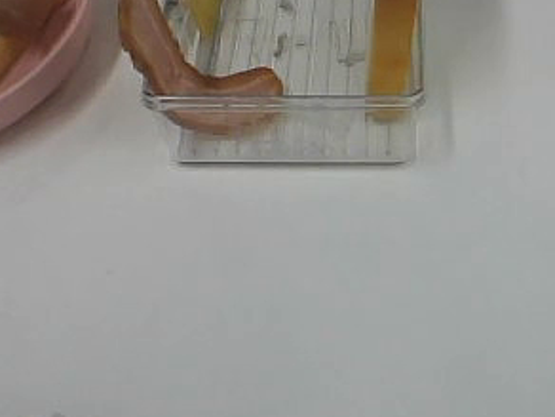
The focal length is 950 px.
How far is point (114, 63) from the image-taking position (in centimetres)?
54.1

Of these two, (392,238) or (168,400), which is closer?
(168,400)

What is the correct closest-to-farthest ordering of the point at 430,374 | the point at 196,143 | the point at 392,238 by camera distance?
the point at 430,374 → the point at 392,238 → the point at 196,143

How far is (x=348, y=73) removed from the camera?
520 millimetres

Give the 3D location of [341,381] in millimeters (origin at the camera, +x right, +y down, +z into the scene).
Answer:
(27, 73, 396)

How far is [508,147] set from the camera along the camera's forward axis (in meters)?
0.47

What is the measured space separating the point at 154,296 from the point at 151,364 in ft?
0.12

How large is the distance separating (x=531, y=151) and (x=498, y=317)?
4.06 inches

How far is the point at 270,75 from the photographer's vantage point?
19.75 inches

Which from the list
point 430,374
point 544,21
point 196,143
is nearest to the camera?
point 430,374

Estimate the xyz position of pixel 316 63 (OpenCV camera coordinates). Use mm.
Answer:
(22, -80, 527)

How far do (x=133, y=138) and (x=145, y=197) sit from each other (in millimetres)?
42

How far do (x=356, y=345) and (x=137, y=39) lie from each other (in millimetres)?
170

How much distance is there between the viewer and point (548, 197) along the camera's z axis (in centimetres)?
45.1

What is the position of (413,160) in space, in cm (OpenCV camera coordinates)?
(6.8, -2.4, 47.5)

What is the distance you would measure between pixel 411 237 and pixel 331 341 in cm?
6.8

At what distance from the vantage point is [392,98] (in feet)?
1.46

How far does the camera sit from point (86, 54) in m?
0.55

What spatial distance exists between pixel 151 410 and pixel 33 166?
6.29 inches

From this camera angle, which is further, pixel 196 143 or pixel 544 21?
pixel 544 21

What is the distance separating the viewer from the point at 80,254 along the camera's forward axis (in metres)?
0.45

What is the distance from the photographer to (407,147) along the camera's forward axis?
1.556 ft
